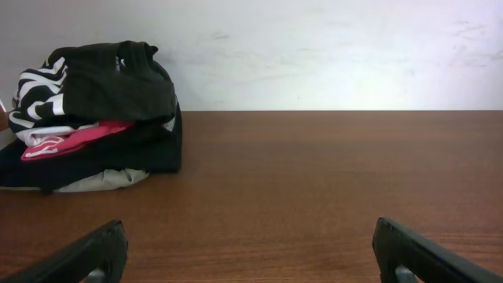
Straight-line range from the fingertips to the dark cloth at <144, 148>: 349 millimetres.
